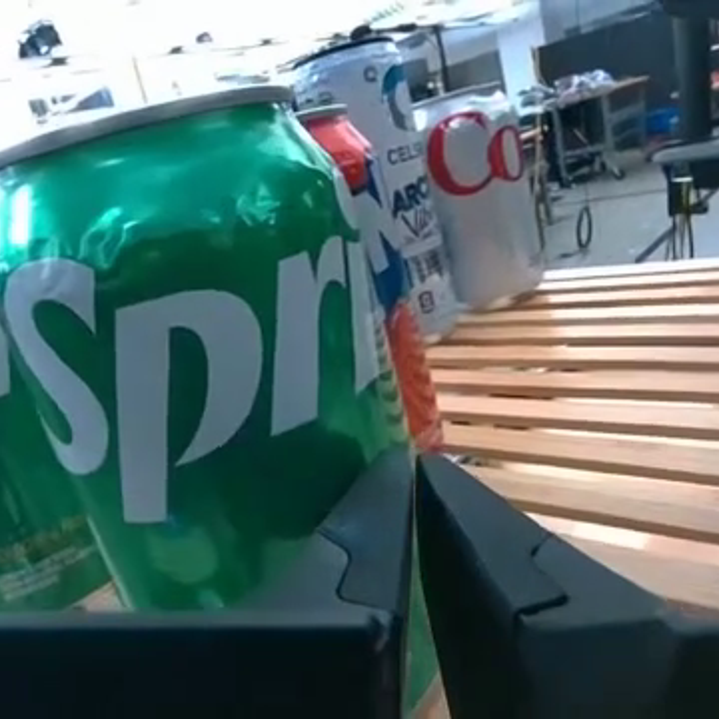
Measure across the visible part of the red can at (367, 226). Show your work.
Physical size ≈ 11.4 cm
Opposite edges: (325, 108), (443, 437)
Size in the image = √((443 - 325)² + (437 - 108)²) = 350 px
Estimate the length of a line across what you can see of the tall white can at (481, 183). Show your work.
Physical size ≈ 11.7 cm
Opposite edges: (460, 92), (508, 298)
Size in the image = √((508 - 460)² + (298 - 92)²) = 212 px
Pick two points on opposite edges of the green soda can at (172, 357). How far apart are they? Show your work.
Physical size ≈ 5.6 cm
Opposite edges: (35, 394), (373, 305)
Size in the image = √((373 - 35)² + (394 - 305)²) = 350 px
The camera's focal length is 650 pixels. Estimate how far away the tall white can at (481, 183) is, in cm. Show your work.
Depth = focal length · physical size / size in the image = 650 · 11.7 / 212 = 35.9 cm
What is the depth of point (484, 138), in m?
0.349
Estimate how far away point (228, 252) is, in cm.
9.2
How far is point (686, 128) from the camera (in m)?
1.001
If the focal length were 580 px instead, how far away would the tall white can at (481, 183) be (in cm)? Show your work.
Depth = focal length · physical size / size in the image = 580 · 11.7 / 212 = 32.0 cm
